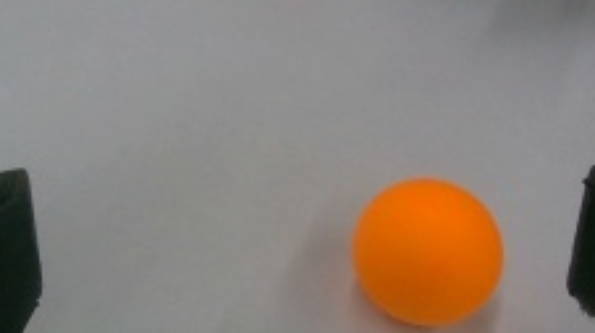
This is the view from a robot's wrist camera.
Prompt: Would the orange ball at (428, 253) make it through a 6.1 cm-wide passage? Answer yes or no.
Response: yes

